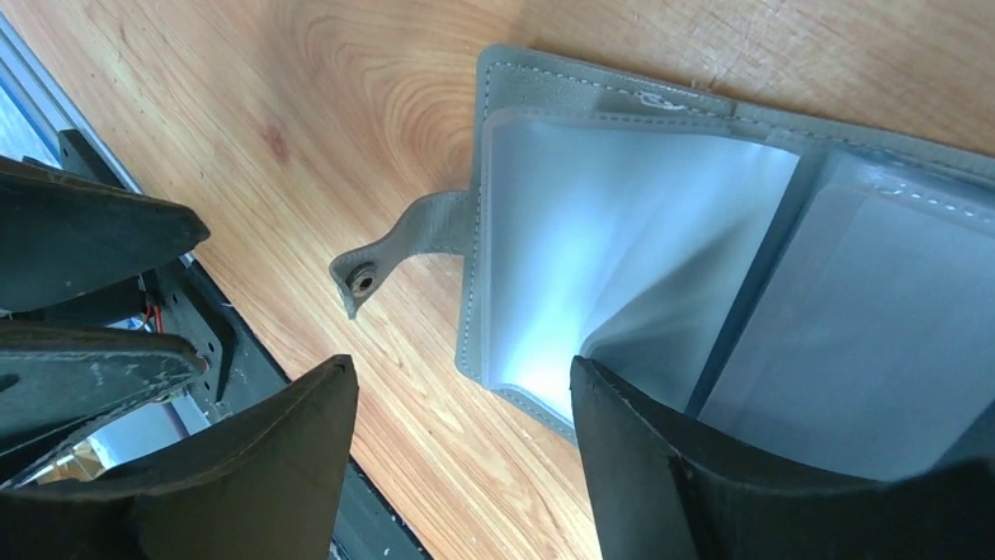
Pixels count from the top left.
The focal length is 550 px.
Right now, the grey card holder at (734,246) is 7.7 cm from the gripper tips.
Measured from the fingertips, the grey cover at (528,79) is 7.6 cm away.
